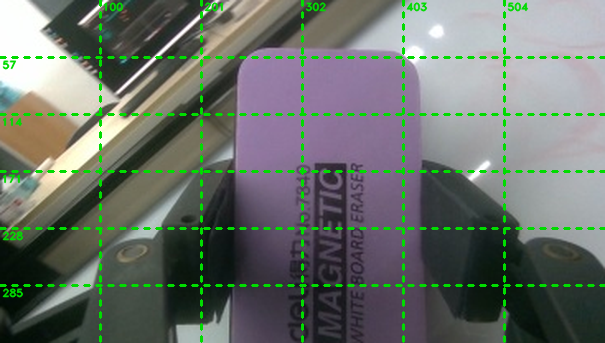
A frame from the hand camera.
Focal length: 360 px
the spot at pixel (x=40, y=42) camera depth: 426.5 centimeters
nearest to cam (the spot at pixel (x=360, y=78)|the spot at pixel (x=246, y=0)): The spot at pixel (x=360, y=78)
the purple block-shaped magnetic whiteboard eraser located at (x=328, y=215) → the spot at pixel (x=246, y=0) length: 169.6 centimeters
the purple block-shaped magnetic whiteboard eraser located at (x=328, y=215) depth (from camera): 9.3 centimeters
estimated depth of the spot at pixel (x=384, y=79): 9.5 centimeters
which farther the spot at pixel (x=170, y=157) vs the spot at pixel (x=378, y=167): The spot at pixel (x=170, y=157)
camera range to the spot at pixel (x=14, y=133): 467.4 centimeters
